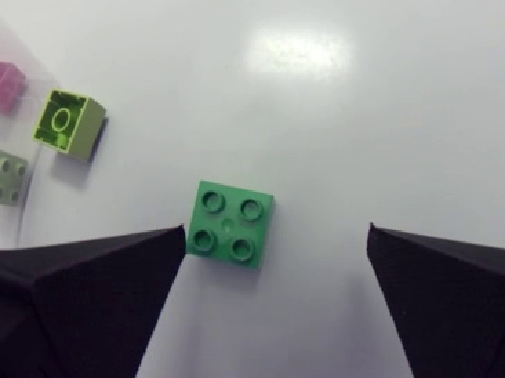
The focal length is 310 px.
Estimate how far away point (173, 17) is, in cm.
17.3
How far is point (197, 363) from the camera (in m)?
0.12
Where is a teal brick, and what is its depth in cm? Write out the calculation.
Pixel: (231, 210)
Opposite edges: (191, 216), (267, 232)
Apparent span = sqrt((267 - 191)^2 + (232 - 216)^2) = 78 px
True span ≈ 3.2 cm
Depth = focal length * true span / apparent span = 310 * 3.2 / 78 = 12.7 cm
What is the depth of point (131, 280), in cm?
6.7
